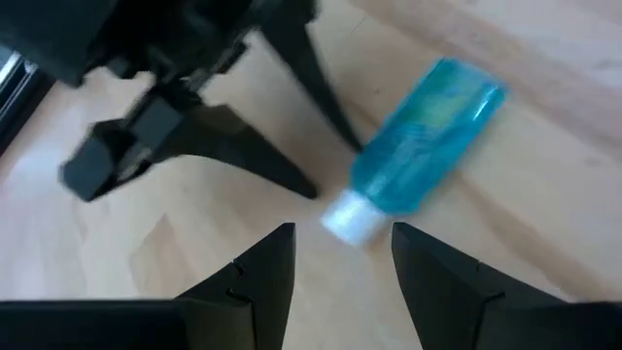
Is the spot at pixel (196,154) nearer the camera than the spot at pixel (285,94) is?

Yes

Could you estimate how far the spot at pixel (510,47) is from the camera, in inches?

Around 5.5 inches.

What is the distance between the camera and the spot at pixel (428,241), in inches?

3.5 inches or so.

